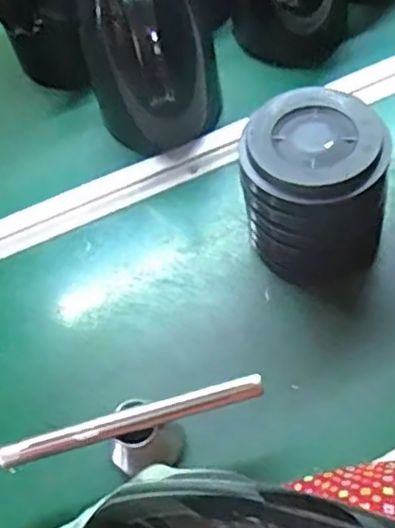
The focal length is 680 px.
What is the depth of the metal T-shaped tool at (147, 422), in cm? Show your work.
Opposite edges: (0, 459), (262, 383)
Real size parallel to the image plane ≈ 21.8 cm
Size in pixels = √((262 − 0)² + (459 − 383)²) = 273 px
Depth = focal length × real size / size in pixels = 680 × 21.8 / 273 = 54.3 cm
